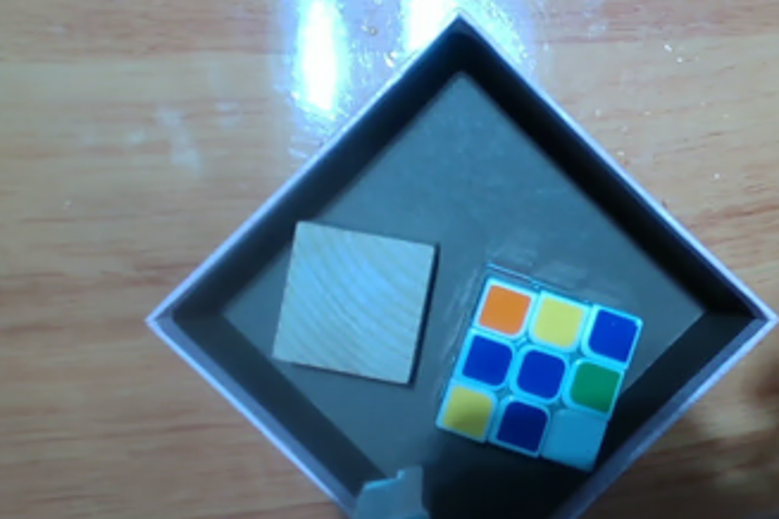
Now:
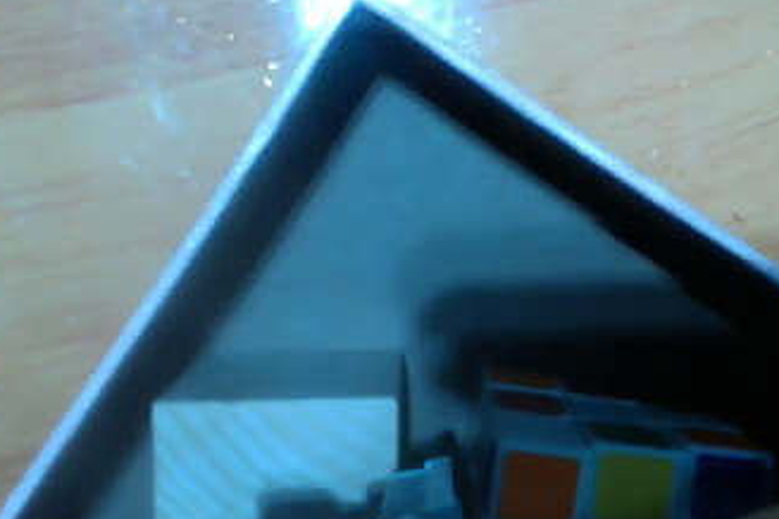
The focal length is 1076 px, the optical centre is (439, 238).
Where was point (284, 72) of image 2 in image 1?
[402, 58]
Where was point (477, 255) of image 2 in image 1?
[497, 194]
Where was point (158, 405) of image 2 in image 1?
[300, 223]
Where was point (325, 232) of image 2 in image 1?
[406, 160]
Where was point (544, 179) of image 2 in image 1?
[547, 154]
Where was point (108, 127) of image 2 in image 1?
[287, 71]
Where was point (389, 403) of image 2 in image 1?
[430, 249]
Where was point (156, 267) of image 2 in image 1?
[297, 163]
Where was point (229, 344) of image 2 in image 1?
[338, 214]
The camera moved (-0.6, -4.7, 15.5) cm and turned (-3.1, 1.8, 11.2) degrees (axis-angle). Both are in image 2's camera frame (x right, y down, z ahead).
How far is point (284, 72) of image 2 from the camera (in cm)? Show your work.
Same point in image 1: (402, 58)
Lens distortion: small
With the camera's turn undone = (402, 58) rotated by (3.1, -1.8, -11.2) degrees = (327, 12)
Disparity in y = 12 - 72 = -60 px
Pixels from centre = 12 - 238 = -226 px
Depth = (focal length * move down - pixels from centre * move ahead) / disparity = (1076 * (-4.7) - (-226) * 15.5) / (-60) = (-5057.2 - (-3503)) / (-60) = -1554.2 / (-60) = 25.9 cm
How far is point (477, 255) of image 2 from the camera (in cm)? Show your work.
Same point in image 1: (497, 194)
Lens distortion: small
With the camera's turn undone = (497, 194) rotated by (3.1, -1.8, -11.2) degrees = (448, 129)
Disparity in y = 129 - 255 = -126 px
Pixels from centre = 129 - 238 = -109 px
Depth = (focal length * move down - pixels from centre * move ahead) / disparity = (1076 * (-4.7) - (-109) * 15.5) / (-126) = (-5057.2 - (-1689.5)) / (-126) = -3367.7 / (-126) = 26.7 cm
